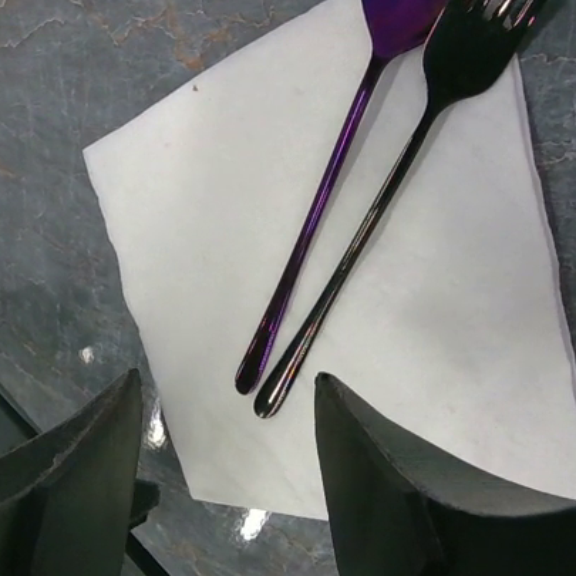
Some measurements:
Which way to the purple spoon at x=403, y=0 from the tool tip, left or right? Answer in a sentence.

In this image, the purple spoon at x=403, y=0 sits on the gripper's right.

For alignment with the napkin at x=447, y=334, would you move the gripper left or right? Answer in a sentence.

With the gripper as reference, the napkin at x=447, y=334 sits to the right.

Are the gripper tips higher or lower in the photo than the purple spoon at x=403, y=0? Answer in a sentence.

In the photo, the gripper tips appear lower than the purple spoon at x=403, y=0.

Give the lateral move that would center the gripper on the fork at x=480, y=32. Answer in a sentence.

With respect to the gripper tips, the lateral displacement of the fork at x=480, y=32 is 7.2 cm to the right.

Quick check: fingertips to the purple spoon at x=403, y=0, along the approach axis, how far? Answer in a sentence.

The fingertips would come level with the purple spoon at x=403, y=0 after a forward move of 8.9 cm.

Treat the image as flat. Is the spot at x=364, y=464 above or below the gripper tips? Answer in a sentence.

In the image, the spot at x=364, y=464 is below the gripper tips.

